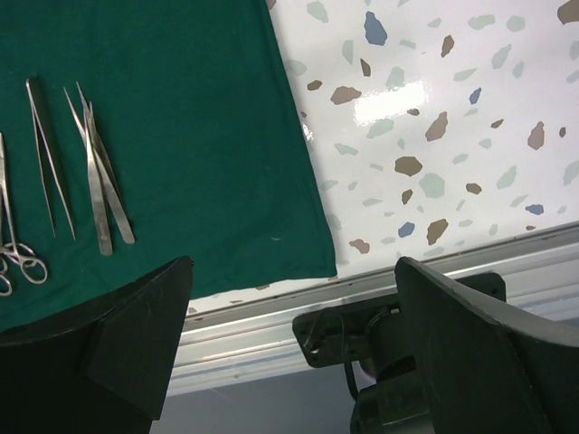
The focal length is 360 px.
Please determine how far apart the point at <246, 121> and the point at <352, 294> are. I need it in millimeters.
186mm.

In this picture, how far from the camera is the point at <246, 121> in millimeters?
257mm.

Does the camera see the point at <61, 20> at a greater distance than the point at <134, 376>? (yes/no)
Yes.

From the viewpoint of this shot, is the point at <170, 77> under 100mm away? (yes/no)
No.

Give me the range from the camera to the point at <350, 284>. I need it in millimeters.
336mm.

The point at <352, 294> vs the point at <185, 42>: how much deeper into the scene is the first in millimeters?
107mm.

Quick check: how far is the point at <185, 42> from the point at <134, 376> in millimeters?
213mm.

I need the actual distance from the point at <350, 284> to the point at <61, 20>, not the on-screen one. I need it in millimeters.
297mm.

